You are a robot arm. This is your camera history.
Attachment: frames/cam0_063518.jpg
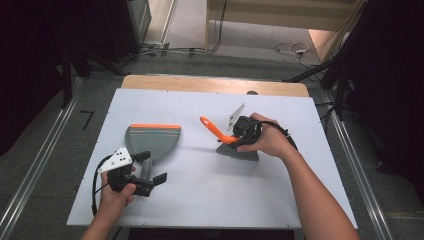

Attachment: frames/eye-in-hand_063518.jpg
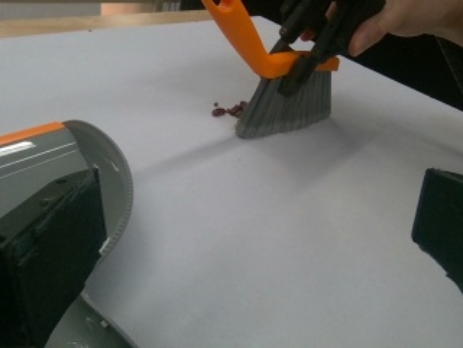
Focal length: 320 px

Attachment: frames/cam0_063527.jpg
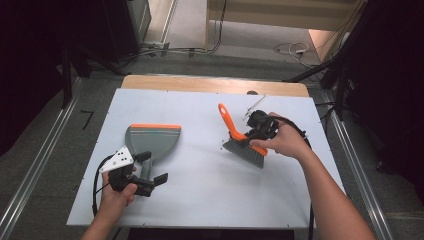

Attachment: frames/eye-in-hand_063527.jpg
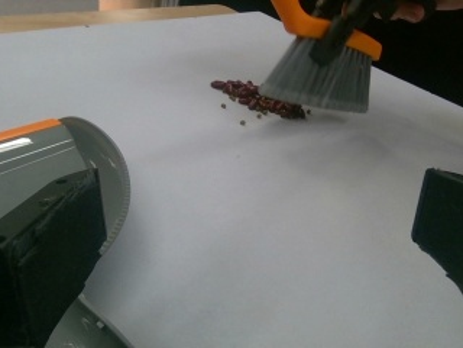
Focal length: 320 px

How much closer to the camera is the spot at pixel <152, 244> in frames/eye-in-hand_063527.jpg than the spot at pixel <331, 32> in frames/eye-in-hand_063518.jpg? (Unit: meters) 0.082
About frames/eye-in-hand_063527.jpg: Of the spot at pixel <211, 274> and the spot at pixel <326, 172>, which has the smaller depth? spot at pixel <211, 274>
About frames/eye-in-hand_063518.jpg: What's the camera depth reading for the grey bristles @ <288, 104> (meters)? 0.322
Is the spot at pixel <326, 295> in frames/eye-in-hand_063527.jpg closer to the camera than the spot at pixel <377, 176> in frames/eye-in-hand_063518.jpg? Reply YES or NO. YES
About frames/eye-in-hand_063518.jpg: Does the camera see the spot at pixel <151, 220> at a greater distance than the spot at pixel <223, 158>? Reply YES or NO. NO
